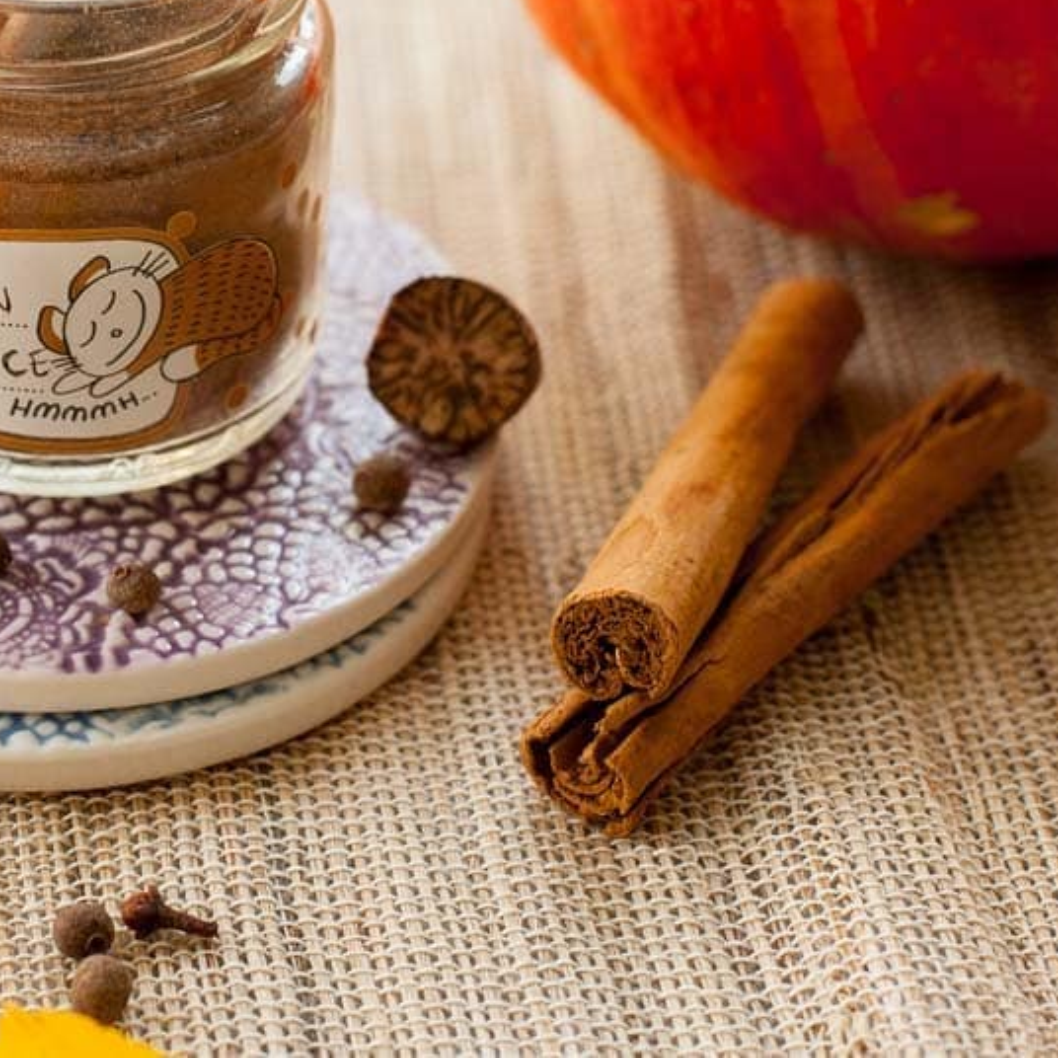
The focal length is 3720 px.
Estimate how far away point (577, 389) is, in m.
0.461
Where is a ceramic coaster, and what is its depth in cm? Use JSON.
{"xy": [52, 608], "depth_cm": 40.9}
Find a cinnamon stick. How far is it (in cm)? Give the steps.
Position in the image: (784, 595)
Endpoints: (559, 800), (1017, 383)
Size in pixels = √((1017 − 559)² + (800 − 383)²) = 619 px
Actual size ≈ 6.9 cm
Distance from the camera = focal length × actual size / size in pixels = 3720 × 6.9 / 619 = 41.5 cm
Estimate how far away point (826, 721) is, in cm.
40.9
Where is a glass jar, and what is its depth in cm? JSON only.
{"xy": [58, 190], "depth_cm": 39.2}
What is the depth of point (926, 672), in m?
0.418
